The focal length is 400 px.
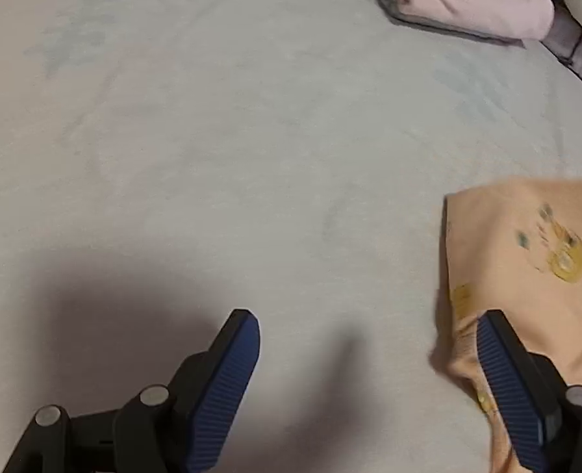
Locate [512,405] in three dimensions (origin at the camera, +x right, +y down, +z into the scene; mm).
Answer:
(51, 42, 79)

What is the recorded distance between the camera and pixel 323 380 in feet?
0.57

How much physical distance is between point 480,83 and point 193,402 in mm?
371

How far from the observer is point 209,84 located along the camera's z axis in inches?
8.87

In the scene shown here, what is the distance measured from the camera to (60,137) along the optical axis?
0.594 feet

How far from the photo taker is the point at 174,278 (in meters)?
0.17

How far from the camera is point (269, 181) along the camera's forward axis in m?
0.21

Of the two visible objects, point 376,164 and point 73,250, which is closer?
point 73,250

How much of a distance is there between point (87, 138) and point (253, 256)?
0.356 ft

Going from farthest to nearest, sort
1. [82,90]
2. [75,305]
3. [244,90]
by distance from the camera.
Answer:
1. [244,90]
2. [82,90]
3. [75,305]

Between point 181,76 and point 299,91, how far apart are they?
77 mm

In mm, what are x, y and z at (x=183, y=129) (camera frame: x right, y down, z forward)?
(-60, -57, 207)

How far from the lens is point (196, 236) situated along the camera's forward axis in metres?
0.18

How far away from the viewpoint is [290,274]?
0.626ft

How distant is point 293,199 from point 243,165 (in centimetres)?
3.2

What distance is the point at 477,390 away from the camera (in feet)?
0.62

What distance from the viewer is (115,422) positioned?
7.2cm

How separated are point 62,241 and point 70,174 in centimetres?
3.5

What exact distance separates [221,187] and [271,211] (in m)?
0.03

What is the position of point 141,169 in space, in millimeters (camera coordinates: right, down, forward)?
(-76, -32, 189)

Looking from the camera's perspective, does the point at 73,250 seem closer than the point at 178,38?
Yes

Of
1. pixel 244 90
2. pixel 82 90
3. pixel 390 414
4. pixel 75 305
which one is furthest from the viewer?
pixel 244 90

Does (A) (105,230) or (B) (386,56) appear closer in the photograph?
(A) (105,230)
